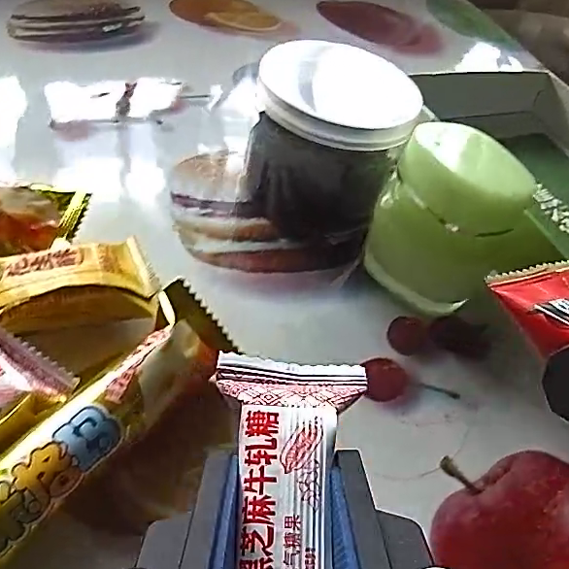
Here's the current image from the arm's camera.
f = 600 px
1. Assuming the white lid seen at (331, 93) and the red-and-black packet seen at (552, 303) were identical in real size, which would cover fewer pixels, the white lid or the red-and-black packet seen at (552, 303)?
The white lid
2. Printing this photo line by line beginning at the top, would the red-and-black packet seen at (552, 303) start printing earlier than the green jar?
No
3. Suppose a person claims the red-and-black packet seen at (552, 303) is closer to the lens than the white lid. Is that person wrong or right?
Right
4. Reading the scene right to left like a line of text, which comes first, the green jar or the red-and-black packet seen at (552, 303)?
The red-and-black packet
5. In a mirror-image copy of the picture, is the green jar farther right than the white lid?
No
6. If the red-and-black packet seen at (552, 303) got shoved away from the white lid, would it move to the right from the camera's view?
Yes
